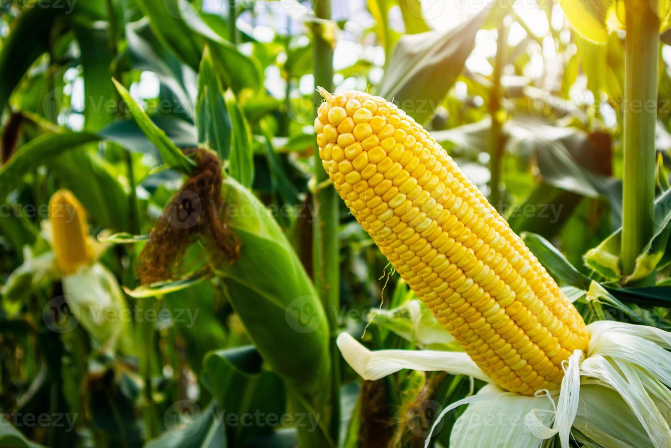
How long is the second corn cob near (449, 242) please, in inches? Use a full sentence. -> Based on the photo, the length of the second corn cob near (449, 242) is estimated at 8.0 inches.
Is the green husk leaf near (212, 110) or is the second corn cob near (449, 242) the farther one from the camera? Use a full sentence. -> Out of the green husk leaf near (212, 110) and the second corn cob near (449, 242), the one further from the camera is the green husk leaf.
